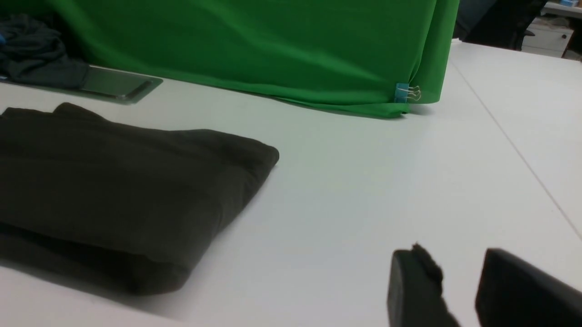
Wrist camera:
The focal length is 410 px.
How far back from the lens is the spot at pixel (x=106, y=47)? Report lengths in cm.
Somewhere near 68.3 centimetres.
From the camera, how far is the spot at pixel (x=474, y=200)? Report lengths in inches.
Roughly 18.5 inches.
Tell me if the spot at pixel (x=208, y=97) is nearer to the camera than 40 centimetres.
no
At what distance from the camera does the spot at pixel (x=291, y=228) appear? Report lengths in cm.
39.1 centimetres or so.
